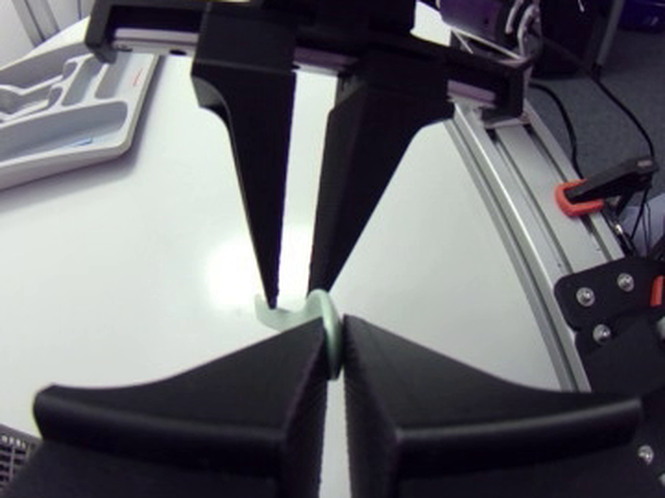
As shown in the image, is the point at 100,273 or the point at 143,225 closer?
the point at 100,273

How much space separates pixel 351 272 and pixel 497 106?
19.7cm

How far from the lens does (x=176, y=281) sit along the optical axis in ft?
1.088

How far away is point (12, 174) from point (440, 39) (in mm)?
579

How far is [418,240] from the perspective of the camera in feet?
1.100

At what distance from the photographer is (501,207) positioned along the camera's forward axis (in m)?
0.317

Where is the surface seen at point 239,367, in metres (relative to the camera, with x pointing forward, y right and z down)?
(0.065, -0.015, 0.020)

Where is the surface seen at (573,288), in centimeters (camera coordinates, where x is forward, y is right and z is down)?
(25.1, 16.4, 2.9)

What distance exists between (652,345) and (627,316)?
0.209 feet

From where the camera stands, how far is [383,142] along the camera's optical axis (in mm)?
126

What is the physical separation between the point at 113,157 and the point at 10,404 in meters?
0.280

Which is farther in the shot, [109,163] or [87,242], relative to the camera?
[109,163]

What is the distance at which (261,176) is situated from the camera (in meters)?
0.121

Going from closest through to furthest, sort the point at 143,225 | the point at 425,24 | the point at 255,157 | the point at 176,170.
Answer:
the point at 255,157 < the point at 143,225 < the point at 176,170 < the point at 425,24

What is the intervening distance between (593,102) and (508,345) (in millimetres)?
1621

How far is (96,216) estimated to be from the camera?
37.6 cm

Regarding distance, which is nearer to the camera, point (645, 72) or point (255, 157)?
point (255, 157)

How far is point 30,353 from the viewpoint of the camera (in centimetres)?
30.0

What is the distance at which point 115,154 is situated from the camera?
39.0cm

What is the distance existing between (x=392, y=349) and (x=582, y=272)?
24.2cm

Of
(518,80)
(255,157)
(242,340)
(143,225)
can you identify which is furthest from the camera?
(143,225)

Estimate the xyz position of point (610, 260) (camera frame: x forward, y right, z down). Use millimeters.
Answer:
(269, 211, 13)

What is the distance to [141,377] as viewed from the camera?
0.945 feet
